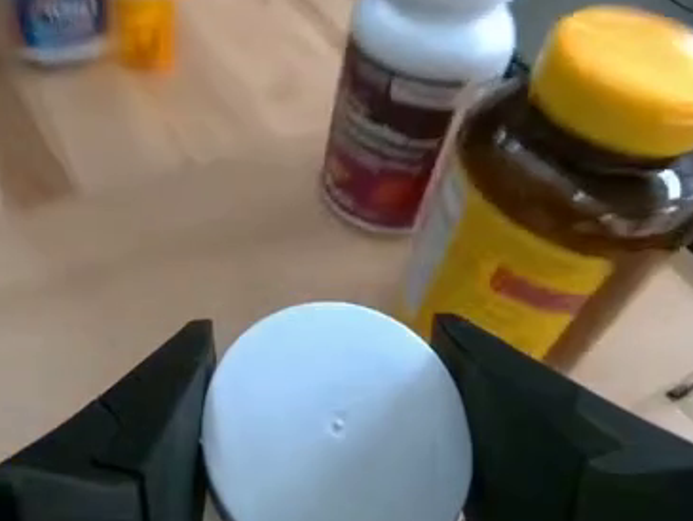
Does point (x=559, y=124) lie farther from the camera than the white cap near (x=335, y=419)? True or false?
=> true
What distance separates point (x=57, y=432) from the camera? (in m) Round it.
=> 0.06
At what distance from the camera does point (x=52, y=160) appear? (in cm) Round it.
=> 34
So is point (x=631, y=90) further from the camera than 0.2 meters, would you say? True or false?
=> false
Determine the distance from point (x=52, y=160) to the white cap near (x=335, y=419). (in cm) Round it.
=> 32
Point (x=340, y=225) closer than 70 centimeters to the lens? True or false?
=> true
